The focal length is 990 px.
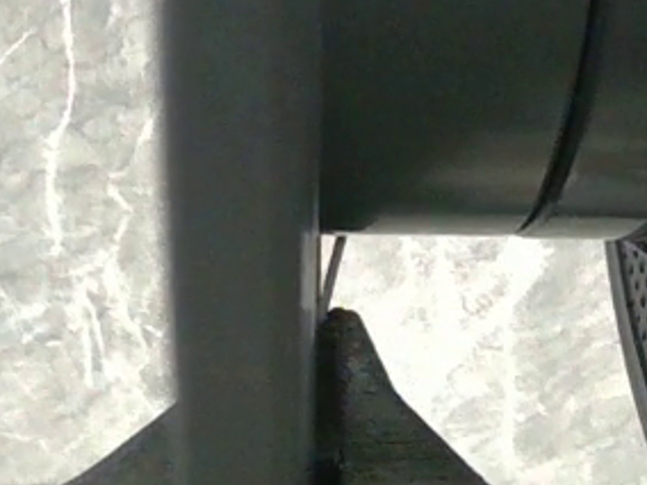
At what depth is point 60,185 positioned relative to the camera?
357 mm

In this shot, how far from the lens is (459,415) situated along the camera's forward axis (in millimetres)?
347

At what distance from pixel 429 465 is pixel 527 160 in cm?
3.0

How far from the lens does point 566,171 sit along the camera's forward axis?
9.5 centimetres

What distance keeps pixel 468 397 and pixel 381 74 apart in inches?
10.57

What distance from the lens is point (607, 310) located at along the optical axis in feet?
1.041

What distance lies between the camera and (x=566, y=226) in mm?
104

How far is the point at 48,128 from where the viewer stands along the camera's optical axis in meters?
0.350

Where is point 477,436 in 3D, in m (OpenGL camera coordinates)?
(0.054, -0.068, -0.348)

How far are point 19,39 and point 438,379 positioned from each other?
187mm

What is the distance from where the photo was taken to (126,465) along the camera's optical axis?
0.088m

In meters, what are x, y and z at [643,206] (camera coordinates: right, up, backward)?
(0.032, 0.004, -0.099)

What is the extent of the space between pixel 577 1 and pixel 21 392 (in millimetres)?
354

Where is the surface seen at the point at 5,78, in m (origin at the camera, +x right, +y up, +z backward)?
(-0.112, 0.058, -0.348)

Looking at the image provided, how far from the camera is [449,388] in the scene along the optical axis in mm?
344

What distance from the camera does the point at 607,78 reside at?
0.087 meters
